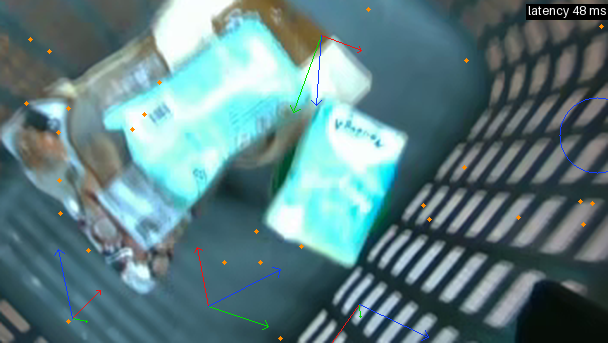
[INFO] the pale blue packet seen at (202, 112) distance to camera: 37.5 cm
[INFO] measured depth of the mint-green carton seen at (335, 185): 29.8 cm
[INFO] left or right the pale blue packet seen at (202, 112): left
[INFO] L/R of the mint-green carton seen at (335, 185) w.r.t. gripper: right
